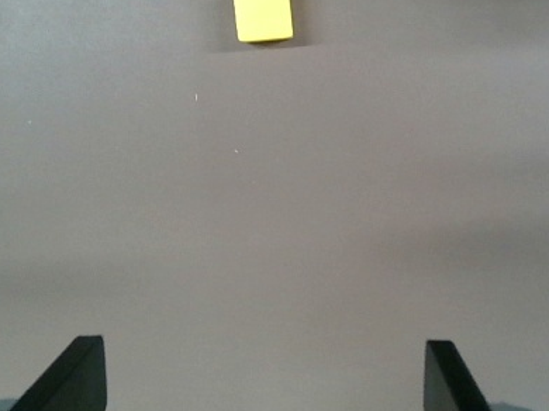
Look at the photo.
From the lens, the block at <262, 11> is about 47.7 centimetres away.
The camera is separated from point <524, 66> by 52.2 centimetres.
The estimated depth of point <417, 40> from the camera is 52.1 centimetres.
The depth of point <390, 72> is 53.1 centimetres.
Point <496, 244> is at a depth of 57.3 centimetres.
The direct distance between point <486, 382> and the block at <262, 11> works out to 46.9 centimetres.
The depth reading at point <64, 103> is 55.7 centimetres.
